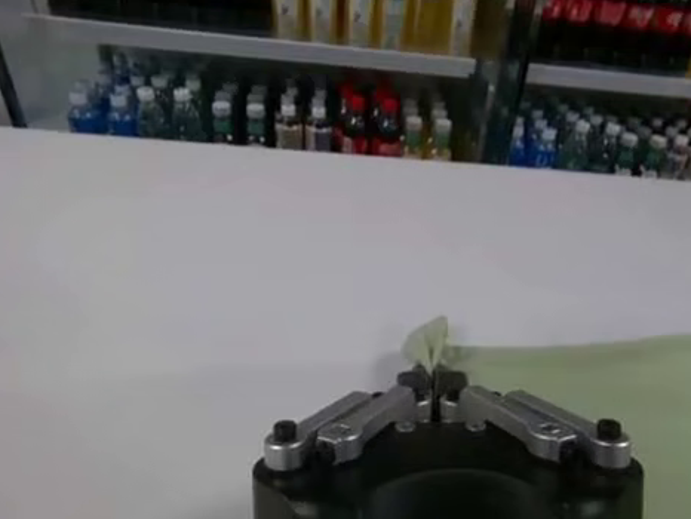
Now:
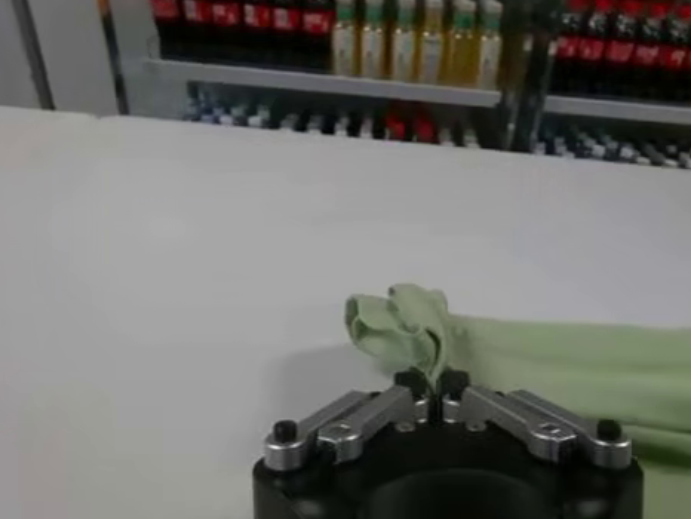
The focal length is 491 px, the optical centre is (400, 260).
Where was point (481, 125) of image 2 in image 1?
[451, 95]
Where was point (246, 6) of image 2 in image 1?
out of view
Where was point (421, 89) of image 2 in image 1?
[382, 56]
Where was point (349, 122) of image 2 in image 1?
[297, 94]
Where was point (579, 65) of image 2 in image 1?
[565, 29]
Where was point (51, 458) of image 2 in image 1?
out of view
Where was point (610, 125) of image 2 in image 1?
[593, 95]
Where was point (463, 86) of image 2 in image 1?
[432, 52]
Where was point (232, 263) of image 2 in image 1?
[69, 470]
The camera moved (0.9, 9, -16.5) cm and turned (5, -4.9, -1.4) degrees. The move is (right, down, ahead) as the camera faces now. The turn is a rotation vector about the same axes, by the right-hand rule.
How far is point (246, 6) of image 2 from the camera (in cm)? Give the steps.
In image 1: out of view, so can't triangulate
Estimated depth ≈ 114.1 cm
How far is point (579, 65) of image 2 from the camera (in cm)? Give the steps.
In image 1: (565, 29)
Lens distortion: small
With the camera's turn undone = (565, 29) rotated by (-5, 4.9, 1.4) degrees = (611, 77)
Disparity in x = 611 - 579 = 32 px
Pixels from centre = 611 - 400 = 211 px
Depth = (focal length × move right - pixels from centre × move ahead) / disparity = (491 × 0.9 - 211 × (-16.5)) / 32 = (441.9 - (-3481.5)) / 32 = 3923.4 / 32 = 122.6 cm
